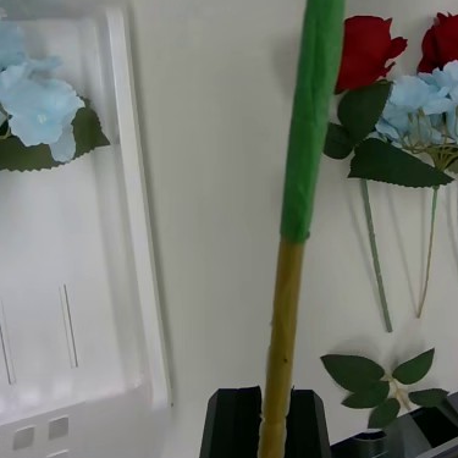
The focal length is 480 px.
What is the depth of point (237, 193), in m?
0.448
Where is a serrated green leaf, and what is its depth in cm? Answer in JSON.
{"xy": [417, 368], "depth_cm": 52.0}
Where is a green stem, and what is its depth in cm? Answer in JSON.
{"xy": [386, 308], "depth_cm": 52.7}
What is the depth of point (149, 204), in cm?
41.9
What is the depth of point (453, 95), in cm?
41.9
